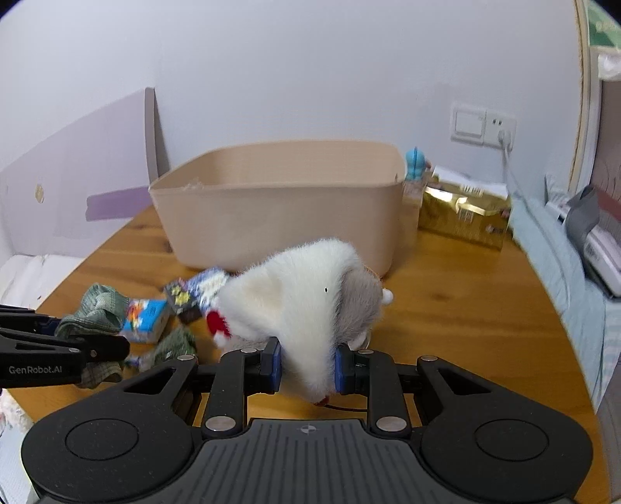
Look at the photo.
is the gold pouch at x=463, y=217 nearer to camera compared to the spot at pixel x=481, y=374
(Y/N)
N
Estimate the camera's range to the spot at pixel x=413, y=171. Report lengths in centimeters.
approximately 57.5 cm
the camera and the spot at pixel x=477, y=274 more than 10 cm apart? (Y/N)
Y
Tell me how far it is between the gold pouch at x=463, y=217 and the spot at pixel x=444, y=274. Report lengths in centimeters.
approximately 9.9 cm
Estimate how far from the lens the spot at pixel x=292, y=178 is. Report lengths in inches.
approximately 17.6 in
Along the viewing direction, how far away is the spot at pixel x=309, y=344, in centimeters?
approximately 11.8 cm
